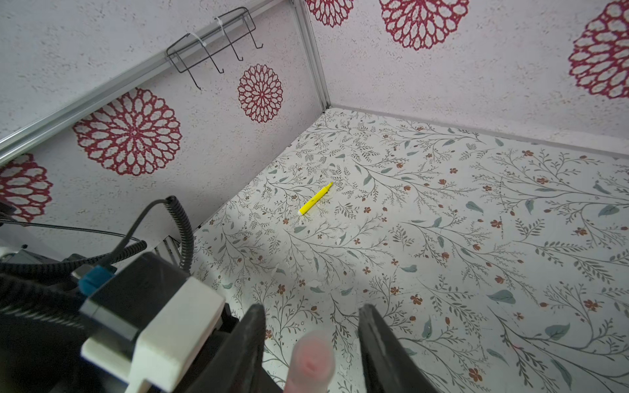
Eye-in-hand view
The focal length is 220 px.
Prompt: How do pixel (235, 71) and pixel (385, 292) compare, which is closer to the camera?
Response: pixel (385, 292)

Prompt: What depth would a depth sensor at the camera report for pixel (374, 224)?
Response: 48.1 centimeters

Prompt: I need to know which is nearer the camera, pixel (52, 217) or pixel (310, 322).
Response: pixel (310, 322)

Prompt: In terms of depth, which comes first from the camera: pixel (196, 136) or pixel (242, 177)?
Response: pixel (196, 136)

